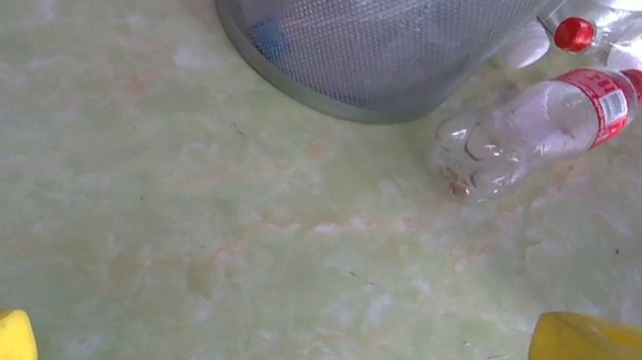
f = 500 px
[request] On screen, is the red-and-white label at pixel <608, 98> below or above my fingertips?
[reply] In the image, the red-and-white label at pixel <608, 98> is above the fingertips.
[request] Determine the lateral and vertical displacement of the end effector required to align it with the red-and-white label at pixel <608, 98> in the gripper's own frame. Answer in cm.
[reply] Go 23.5cm right and 7.0cm down.
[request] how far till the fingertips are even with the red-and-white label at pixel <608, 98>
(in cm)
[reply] Around 26.8cm forward.
